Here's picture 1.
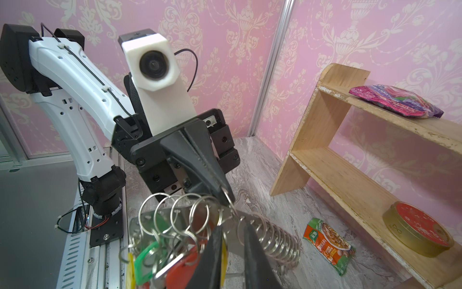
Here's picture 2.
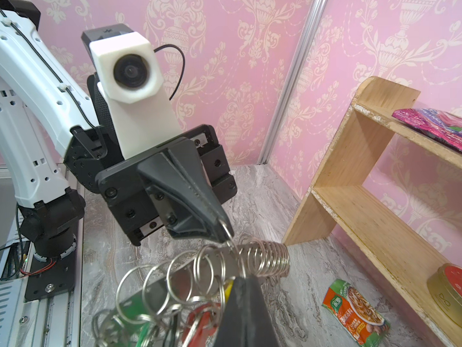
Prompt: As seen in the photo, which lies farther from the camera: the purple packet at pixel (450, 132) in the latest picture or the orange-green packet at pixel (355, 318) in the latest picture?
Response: orange-green packet

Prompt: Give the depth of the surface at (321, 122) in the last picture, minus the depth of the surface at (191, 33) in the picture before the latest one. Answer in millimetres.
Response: 161

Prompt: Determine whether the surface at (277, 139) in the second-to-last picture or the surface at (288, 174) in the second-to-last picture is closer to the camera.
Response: surface at (288, 174) in the second-to-last picture

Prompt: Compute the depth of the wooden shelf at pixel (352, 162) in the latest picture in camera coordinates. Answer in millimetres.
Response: 543

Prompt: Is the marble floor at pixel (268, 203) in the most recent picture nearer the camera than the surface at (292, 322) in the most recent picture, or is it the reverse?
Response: surface at (292, 322) in the most recent picture

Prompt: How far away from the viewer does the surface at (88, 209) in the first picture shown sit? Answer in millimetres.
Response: 474

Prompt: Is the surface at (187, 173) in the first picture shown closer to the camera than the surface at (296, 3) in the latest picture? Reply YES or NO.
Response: YES.

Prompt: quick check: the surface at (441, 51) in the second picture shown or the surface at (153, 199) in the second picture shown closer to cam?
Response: surface at (153, 199) in the second picture shown

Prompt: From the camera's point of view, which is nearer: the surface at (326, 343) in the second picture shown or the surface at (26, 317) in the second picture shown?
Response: surface at (26, 317) in the second picture shown

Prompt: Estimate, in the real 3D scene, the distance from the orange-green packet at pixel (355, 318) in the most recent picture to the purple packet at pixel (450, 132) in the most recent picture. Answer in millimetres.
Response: 442

